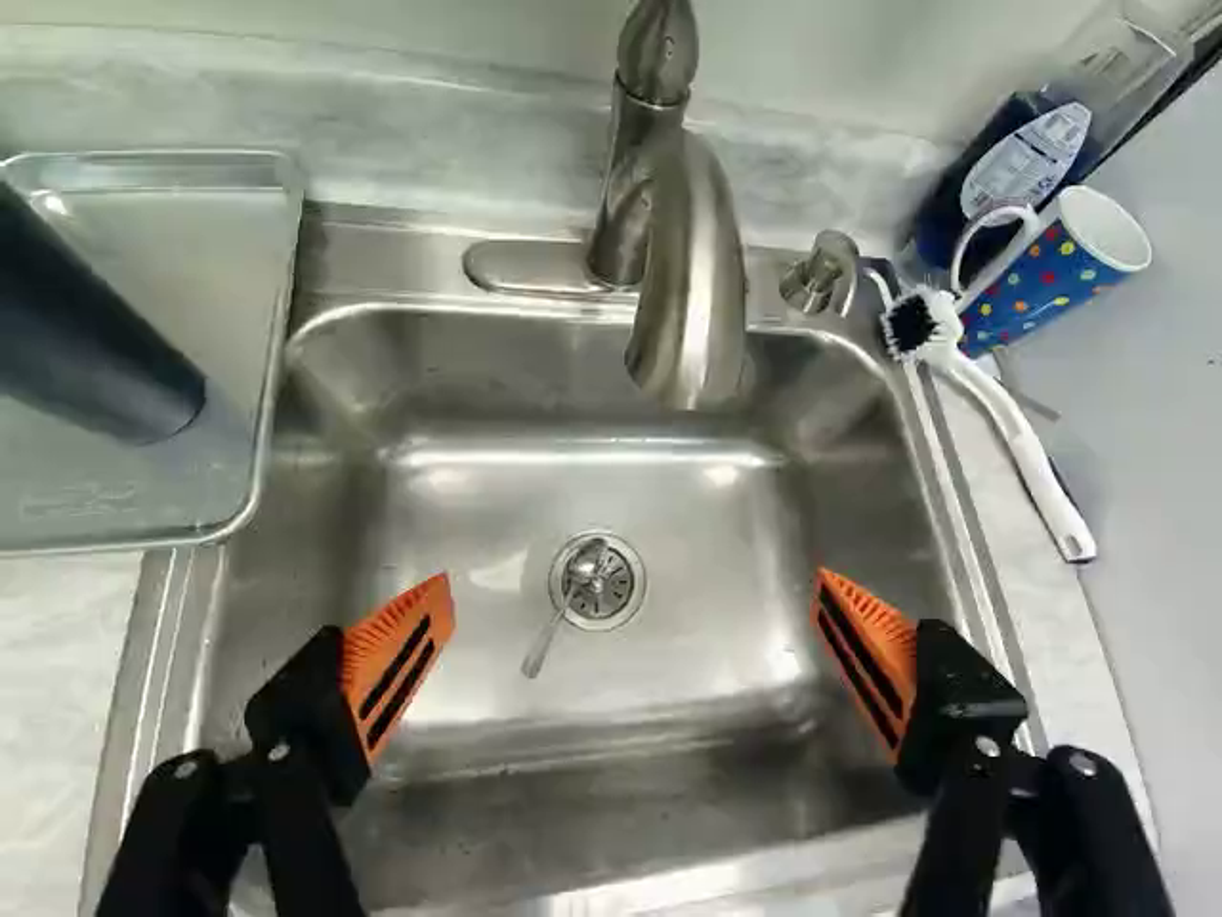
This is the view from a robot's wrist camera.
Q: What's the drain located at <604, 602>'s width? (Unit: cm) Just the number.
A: 11.3
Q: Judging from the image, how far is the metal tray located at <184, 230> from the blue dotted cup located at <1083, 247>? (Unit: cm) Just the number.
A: 70.2
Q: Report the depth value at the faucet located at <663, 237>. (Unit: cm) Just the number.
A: 18.0
